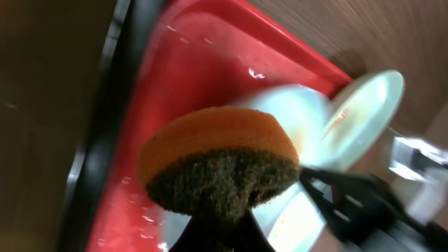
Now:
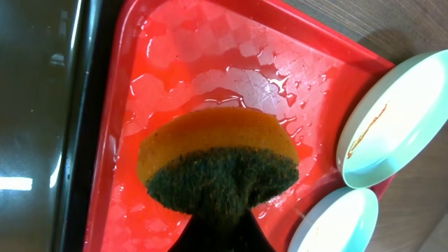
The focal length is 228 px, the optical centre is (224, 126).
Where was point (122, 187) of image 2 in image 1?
hidden
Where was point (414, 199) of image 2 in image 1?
hidden
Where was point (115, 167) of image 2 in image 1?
hidden
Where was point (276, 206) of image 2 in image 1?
hidden
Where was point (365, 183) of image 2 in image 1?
hidden
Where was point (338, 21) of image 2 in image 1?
[314, 41]
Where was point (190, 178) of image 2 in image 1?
on the gripper
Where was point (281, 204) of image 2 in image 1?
hidden
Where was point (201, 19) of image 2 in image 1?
[213, 34]
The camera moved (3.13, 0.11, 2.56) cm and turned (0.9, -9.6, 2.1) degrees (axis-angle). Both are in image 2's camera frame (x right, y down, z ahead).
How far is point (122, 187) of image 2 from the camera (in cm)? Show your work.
In image 1: hidden, so can't triangulate
Depth ~ 16.5 cm
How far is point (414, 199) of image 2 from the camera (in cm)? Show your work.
In image 1: hidden, so can't triangulate
Depth ~ 49.0 cm
